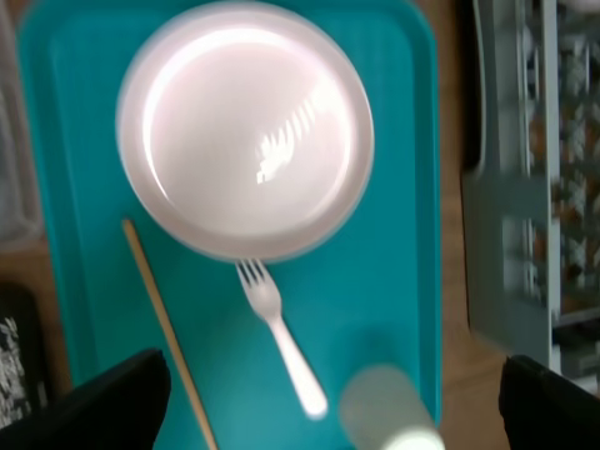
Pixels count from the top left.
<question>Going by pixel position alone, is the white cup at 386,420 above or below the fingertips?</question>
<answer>Below.</answer>
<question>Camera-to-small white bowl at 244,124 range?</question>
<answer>31.5 cm.</answer>
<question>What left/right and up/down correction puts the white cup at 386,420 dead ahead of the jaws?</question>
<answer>4.0 cm to the right, 20.3 cm down.</answer>
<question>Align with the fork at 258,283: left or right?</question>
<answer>Left.</answer>
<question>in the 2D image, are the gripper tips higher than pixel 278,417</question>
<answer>Yes.</answer>
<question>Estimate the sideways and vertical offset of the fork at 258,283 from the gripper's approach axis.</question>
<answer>6.4 cm to the left, 11.6 cm down.</answer>
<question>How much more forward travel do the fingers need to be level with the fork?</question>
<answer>20.7 cm.</answer>
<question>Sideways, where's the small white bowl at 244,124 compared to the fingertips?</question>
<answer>7.1 cm to the left.</answer>
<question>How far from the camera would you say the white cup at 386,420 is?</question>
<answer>31.5 cm.</answer>
